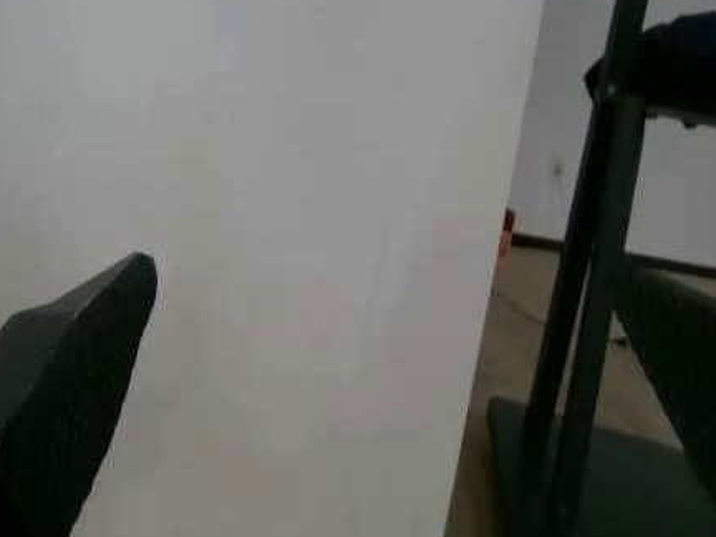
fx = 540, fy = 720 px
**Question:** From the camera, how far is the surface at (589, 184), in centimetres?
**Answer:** 90.5 centimetres

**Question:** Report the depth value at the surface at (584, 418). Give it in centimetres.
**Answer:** 84.0 centimetres

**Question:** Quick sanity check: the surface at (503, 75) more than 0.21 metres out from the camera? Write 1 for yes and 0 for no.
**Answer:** 1

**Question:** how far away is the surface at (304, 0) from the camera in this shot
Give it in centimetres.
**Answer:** 44.3 centimetres

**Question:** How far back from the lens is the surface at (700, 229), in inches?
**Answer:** 86.8 inches

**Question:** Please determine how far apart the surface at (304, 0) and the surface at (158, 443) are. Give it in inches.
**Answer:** 13.0 inches

